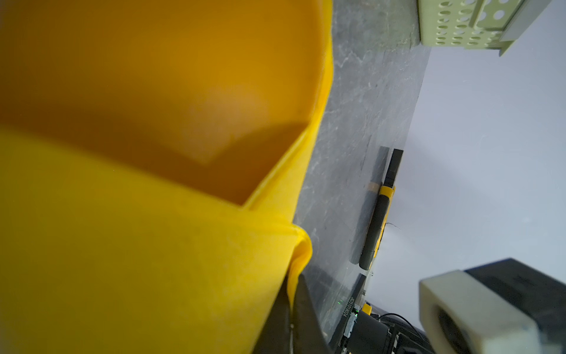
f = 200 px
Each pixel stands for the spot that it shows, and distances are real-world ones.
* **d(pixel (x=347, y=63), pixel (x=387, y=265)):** 64 cm
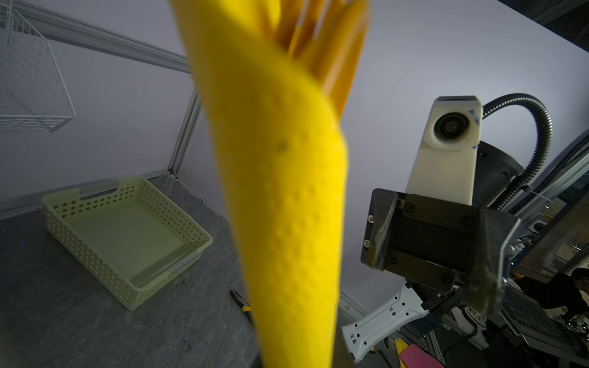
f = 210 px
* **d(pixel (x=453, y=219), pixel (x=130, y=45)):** 68 cm
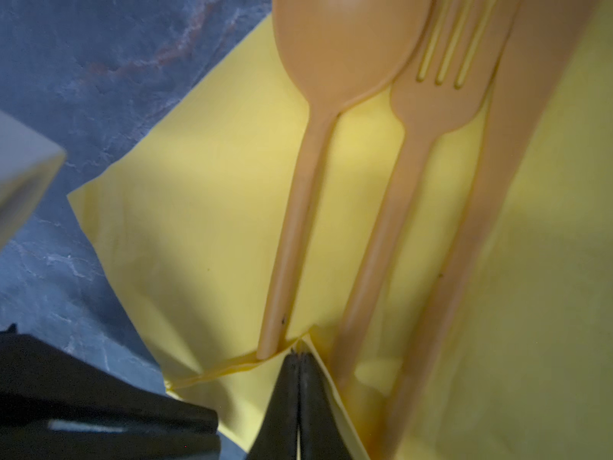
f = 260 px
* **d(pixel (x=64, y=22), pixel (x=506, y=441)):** 24 cm
